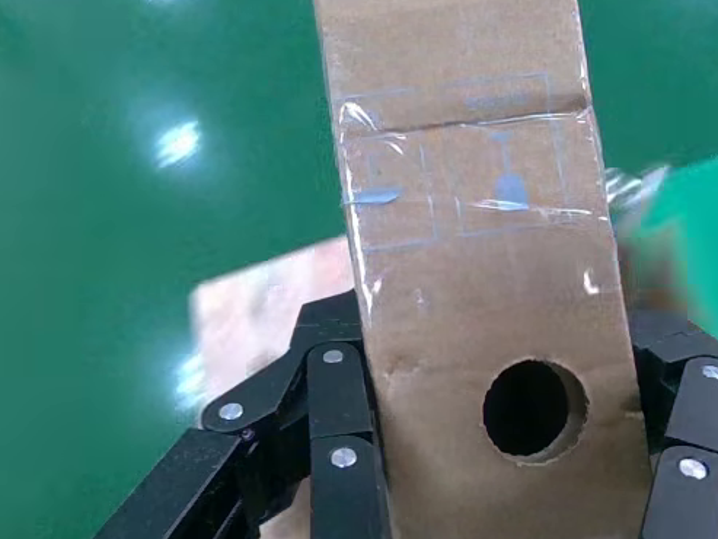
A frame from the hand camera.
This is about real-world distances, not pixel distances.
distance from point 593,13 to point 271,163 is roughly 386 mm
Of the two, point 593,13 and point 220,73, the farther is point 220,73.
The camera is separated from point 622,146 by 597 mm.
